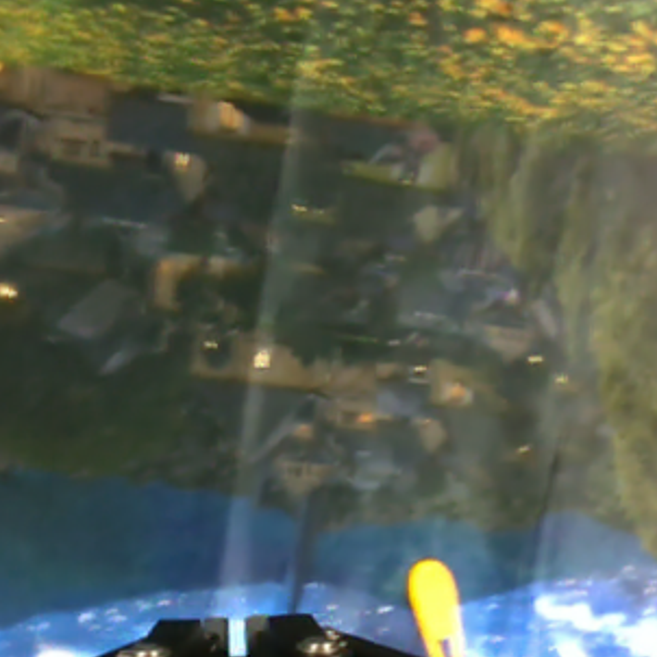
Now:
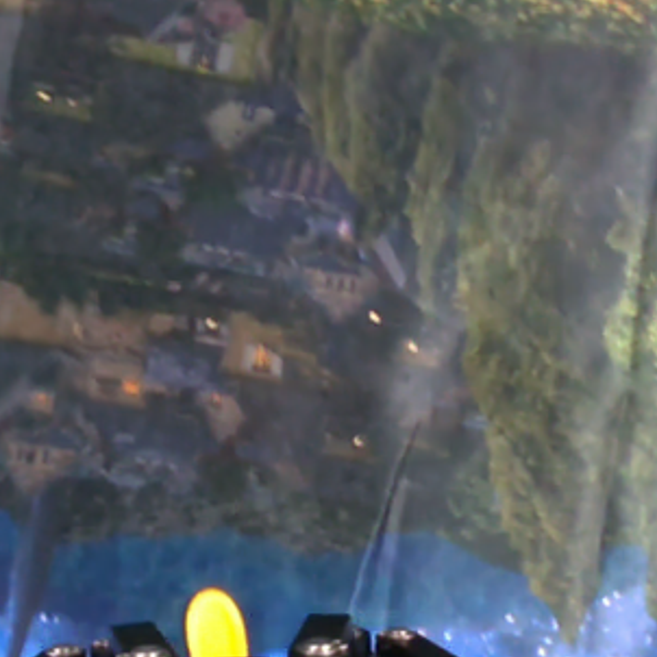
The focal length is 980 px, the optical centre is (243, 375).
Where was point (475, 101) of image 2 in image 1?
[601, 200]
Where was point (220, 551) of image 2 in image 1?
[431, 532]
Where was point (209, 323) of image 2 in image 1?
[418, 368]
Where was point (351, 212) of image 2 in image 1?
[516, 283]
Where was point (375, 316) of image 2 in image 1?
[533, 358]
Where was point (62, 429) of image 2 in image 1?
[319, 450]
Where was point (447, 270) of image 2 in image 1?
[584, 322]
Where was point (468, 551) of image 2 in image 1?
[601, 523]
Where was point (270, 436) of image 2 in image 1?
[464, 447]
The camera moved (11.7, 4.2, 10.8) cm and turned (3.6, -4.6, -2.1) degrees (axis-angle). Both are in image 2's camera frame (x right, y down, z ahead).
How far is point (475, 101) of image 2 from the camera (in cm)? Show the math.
Match in image 1: (601, 200)
Lens distortion: small
With the camera's turn undone = (601, 200) rotated by (-3.6, 4.6, 2.1) degrees = (695, 273)
Disparity in x = 695 - 475 = 220 px
Pixels from centre = 695 - 243 = 452 px
Depth = (focal length × move right - pixels from centre × move ahead) / disparity = (980 × 11.7 - 452 × 10.8) / 220 = (11466 - 4881.6) / 220 = 6584.4 / 220 = 29.9 cm
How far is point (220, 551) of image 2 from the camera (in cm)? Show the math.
Match in image 1: (431, 532)
Lens distortion: small
With the camera's turn undone = (431, 532) rotated by (-3.6, 4.6, 2.1) degrees = (510, 608)
Disparity in x = 510 - 220 = 290 px
Pixels from centre = 510 - 243 = 267 px
Depth = (focal length × move right - pixels from centre × move ahead) / disparity = (980 × 11.7 - 267 × 10.8) / 290 = (11466 - 2883.6) / 290 = 8582.4 / 290 = 29.6 cm
